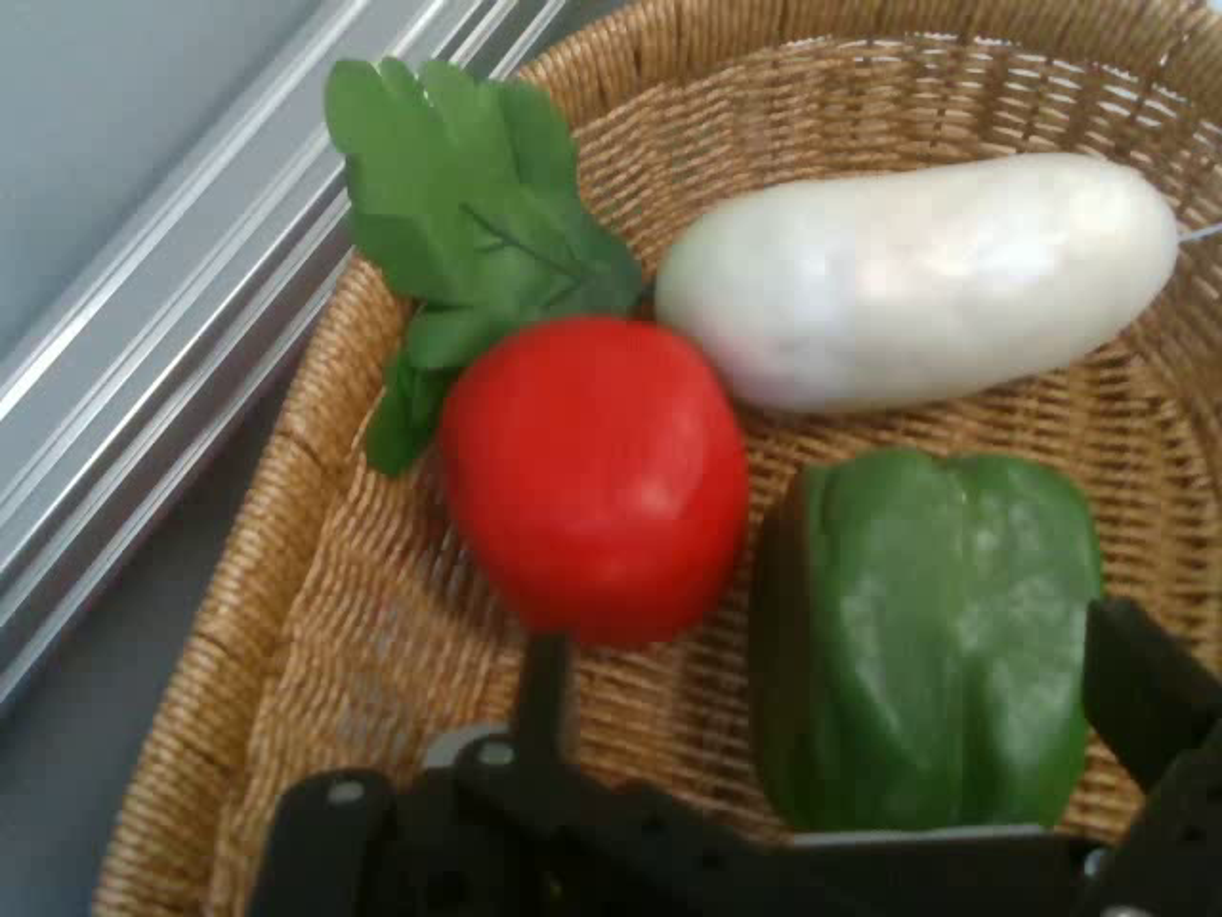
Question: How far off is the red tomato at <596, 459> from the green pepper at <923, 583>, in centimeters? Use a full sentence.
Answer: The direct distance between the green pepper at <923, 583> and the red tomato at <596, 459> works out to 6.9 centimeters.

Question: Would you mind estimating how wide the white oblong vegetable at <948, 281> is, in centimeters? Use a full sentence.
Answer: Edge to edge, the white oblong vegetable at <948, 281> spans 5.4 centimeters.

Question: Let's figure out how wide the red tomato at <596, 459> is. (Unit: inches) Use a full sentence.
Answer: To fit around the red tomato at <596, 459>, the fingers should spread 2.6 inches.

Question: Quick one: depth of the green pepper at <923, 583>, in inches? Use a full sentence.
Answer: In camera coordinates, the green pepper at <923, 583> has a depth of 8.6 inches.

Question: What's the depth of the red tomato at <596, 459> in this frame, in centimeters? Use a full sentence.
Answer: Seen from the camera, the red tomato at <596, 459> lies at a depth of 23.9 centimeters.

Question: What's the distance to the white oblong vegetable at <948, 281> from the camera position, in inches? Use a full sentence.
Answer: The white oblong vegetable at <948, 281> has a depth from the camera of 10.4 inches.

